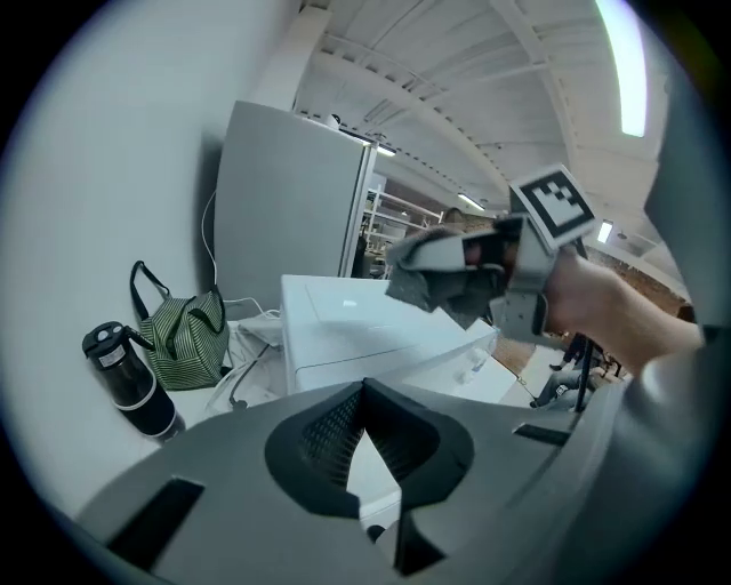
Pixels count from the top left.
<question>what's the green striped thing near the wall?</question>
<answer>a bag with dark handles</answer>
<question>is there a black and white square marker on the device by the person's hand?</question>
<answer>yes, there is</answer>
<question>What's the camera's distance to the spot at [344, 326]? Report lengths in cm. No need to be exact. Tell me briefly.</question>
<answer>Maybe 24 centimetres.</answer>
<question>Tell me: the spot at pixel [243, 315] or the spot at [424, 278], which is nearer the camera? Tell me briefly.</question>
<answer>It's the spot at [424, 278].</answer>
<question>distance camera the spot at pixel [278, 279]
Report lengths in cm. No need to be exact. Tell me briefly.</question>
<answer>It's roughly 62 centimetres from the lens.</answer>
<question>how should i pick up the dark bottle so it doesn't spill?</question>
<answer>grip it around the body and keep it upright</answer>
